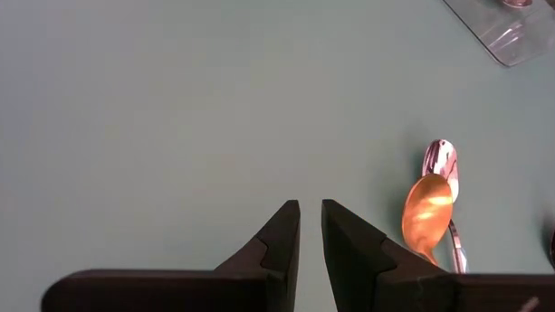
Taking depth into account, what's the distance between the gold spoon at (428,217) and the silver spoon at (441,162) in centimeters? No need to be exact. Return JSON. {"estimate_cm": 5}
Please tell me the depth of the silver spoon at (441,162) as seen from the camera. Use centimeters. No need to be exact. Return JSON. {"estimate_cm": 20}
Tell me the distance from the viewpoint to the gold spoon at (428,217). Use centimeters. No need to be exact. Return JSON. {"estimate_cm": 18}
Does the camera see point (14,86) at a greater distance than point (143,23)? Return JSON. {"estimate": false}
